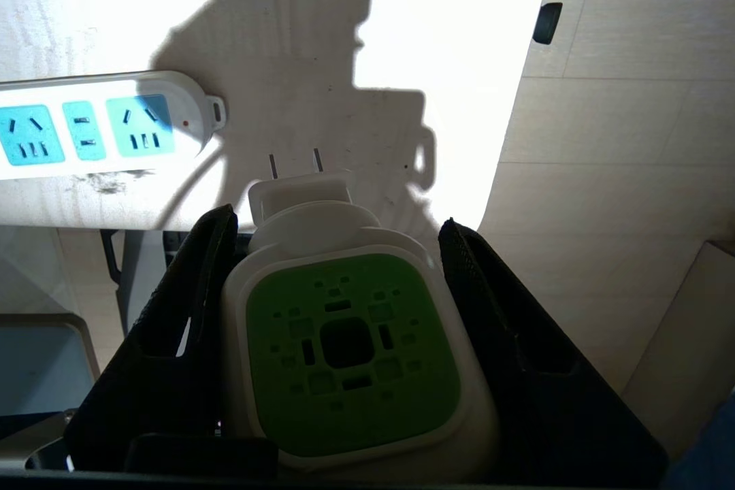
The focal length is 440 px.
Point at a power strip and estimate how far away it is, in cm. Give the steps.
Location: (131, 121)
Edge pixels: (58, 79), (65, 174)
Size in the image = sqrt((65 - 58)^2 + (174 - 79)^2) = 95 px
Actual size ≈ 5.4 cm
Depth = focal length * actual size / size in the image = 440 * 5.4 / 95 = 25.0 cm
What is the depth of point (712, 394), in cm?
115.7
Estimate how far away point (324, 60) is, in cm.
26.5
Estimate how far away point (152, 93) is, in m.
0.243
